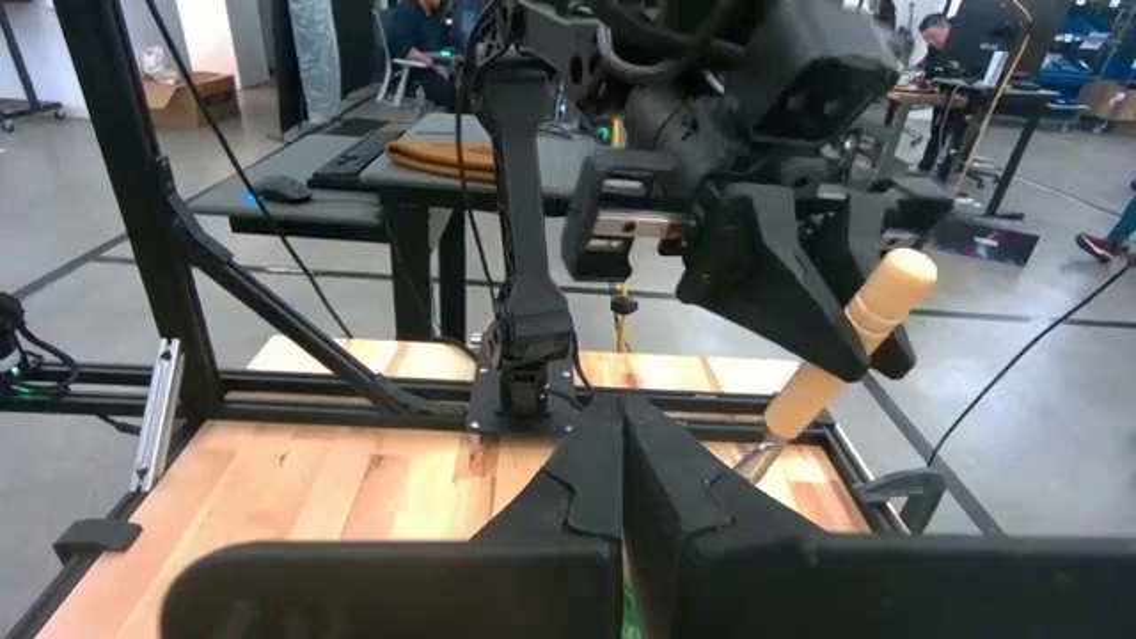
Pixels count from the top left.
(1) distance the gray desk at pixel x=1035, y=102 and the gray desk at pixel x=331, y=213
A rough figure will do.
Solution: About 4956 mm.
